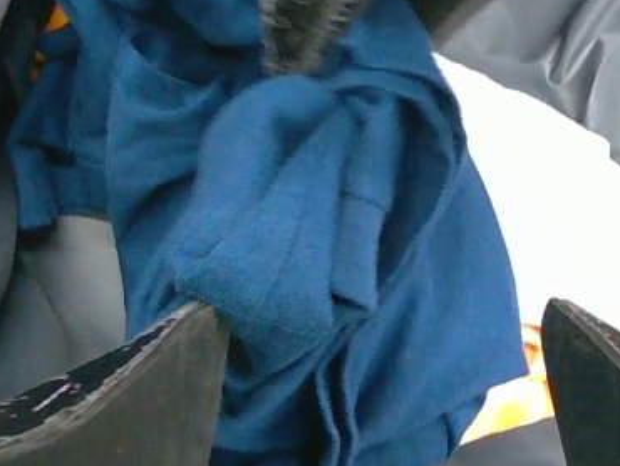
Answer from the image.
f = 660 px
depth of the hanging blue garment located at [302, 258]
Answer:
It's 13.9 centimeters away.
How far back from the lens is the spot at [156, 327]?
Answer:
The depth is 12.6 centimeters.
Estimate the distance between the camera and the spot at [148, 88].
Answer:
Depth: 18.0 centimeters.
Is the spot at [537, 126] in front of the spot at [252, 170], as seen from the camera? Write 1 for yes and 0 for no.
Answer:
0
